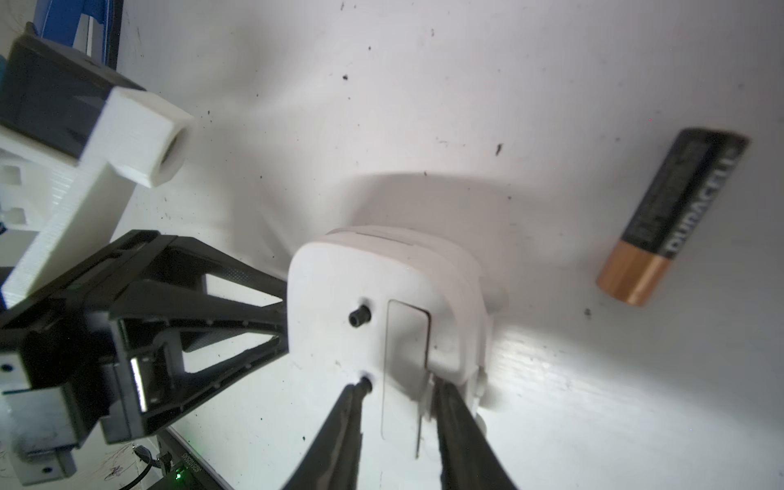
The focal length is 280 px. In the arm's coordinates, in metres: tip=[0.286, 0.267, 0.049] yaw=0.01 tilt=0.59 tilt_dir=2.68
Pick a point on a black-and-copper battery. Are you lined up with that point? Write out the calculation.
Black-and-copper battery: pixel (703, 155)
Spot straight below the gripper: (405, 388)
Gap right in the image ≈ 0.072 m
Gap up in the image ≈ 0.076 m
Image right, in the arm's axes = (cos(yaw), sin(yaw)) = (cos(0.01), sin(0.01)) = (1.000, 0.010)
Image up, in the arm's axes = (-sin(yaw), cos(yaw)) = (-0.010, 1.000)
Move = gap right · image right + gap up · image up = 0.072 · (1.000, 0.010) + 0.076 · (-0.010, 1.000) = (0.071, 0.077) m
Target = tip + move = (0.286, 0.267) + (0.071, 0.077) = (0.357, 0.344) m
Length of the move = √(0.071² + 0.077²) = 0.105 m
Lined up (within 0.02 m)? 0.105 ≥ 0.02, so no
